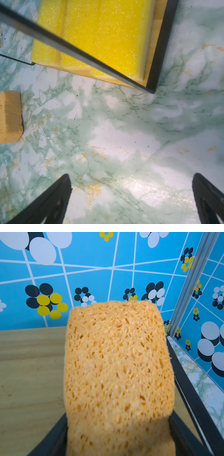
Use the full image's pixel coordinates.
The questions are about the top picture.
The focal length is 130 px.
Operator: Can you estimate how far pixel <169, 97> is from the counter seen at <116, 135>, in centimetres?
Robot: 8.5 cm.
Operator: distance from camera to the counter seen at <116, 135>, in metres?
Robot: 0.175 m.
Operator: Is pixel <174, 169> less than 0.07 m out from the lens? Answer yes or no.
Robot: No.
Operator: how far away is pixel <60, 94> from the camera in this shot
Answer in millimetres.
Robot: 259 mm.
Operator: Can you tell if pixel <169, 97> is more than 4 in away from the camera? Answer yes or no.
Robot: Yes.
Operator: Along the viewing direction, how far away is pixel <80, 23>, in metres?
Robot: 0.181 m.
